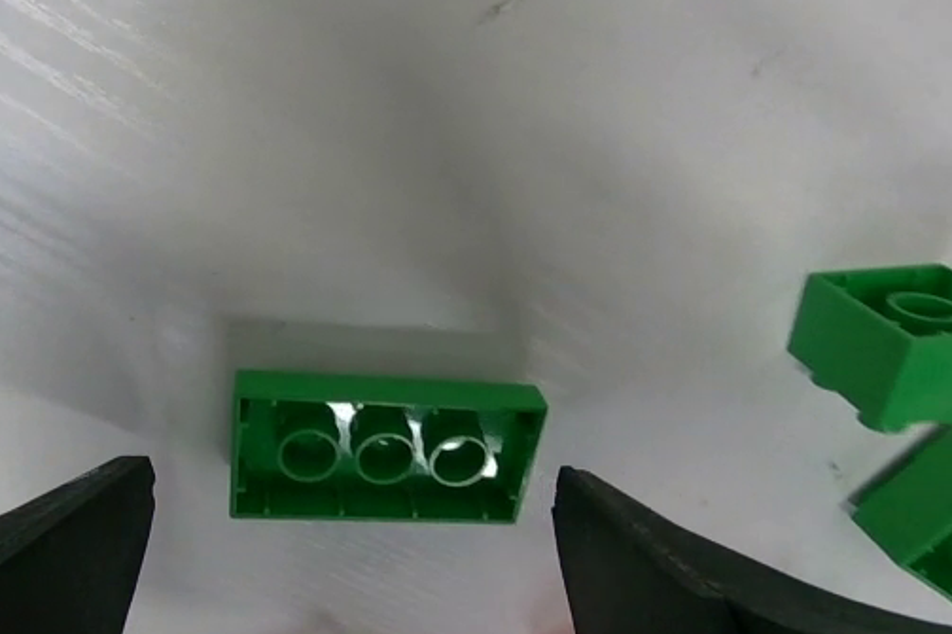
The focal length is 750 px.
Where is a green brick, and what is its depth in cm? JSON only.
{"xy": [326, 445], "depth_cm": 15.6}
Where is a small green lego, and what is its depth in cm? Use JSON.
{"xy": [922, 511], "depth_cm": 17.6}
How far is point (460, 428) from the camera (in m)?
0.153
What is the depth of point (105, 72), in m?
0.121
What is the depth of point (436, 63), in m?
0.127
